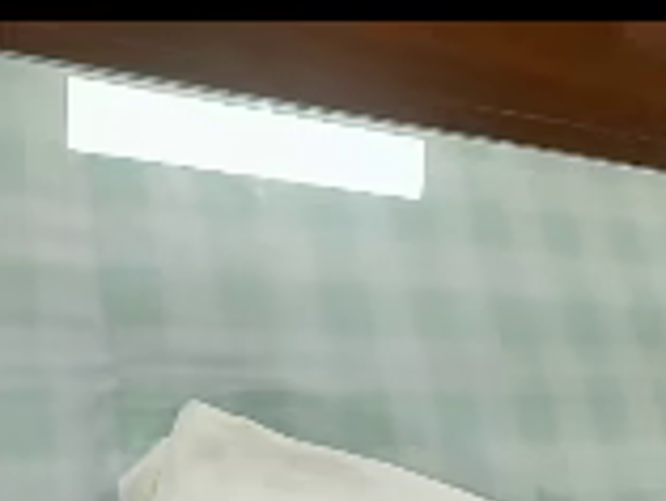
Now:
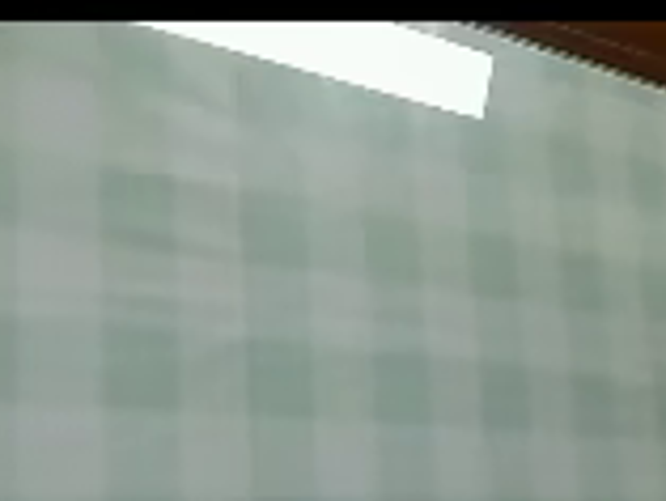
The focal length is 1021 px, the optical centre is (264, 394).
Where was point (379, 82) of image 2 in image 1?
[219, 161]
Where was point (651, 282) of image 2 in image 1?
[501, 304]
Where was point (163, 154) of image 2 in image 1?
[24, 243]
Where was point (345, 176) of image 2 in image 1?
[195, 243]
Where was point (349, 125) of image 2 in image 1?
[195, 200]
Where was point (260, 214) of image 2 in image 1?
[119, 284]
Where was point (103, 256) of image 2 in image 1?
out of view
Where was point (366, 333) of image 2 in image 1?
[229, 375]
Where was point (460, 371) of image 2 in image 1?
[323, 400]
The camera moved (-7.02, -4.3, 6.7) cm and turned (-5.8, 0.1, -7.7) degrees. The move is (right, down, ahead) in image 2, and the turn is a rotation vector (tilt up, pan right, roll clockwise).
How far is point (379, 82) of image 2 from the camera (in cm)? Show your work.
Match in image 1: (219, 161)
Lens distortion: small
Without the rotation = (219, 161) rotated by (5.8, -0.1, 7.7) degrees = (256, 45)
Parallax in x = 256 − 379 = -123 px
Pixels from centre = 256 − 264 = -8 px
Depth = (focal length × move right − pixels from centre × move ahead) / parallax = (1021 × (-7.02) − (-8) × 6.7) / (-123) = (-7167.42 − (-53.6)) / (-123) = -7113.82 / (-123) = 57.8 cm
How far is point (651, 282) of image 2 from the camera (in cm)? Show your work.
Match in image 1: (501, 304)
Lens distortion: small
Without the rotation = (501, 304) rotated by (5.8, -0.1, 7.7) degrees = (519, 232)
Parallax in x = 519 − 651 = -132 px
Pixels from centre = 519 − 264 = 255 px
Depth = (focal length × move right − pixels from centre × move ahead) / parallax = (1021 × (-7.02) − 255 × 6.7) / (-132) = (-7167.42 − 1708.5) / (-132) = -8875.92 / (-132) = 67.2 cm
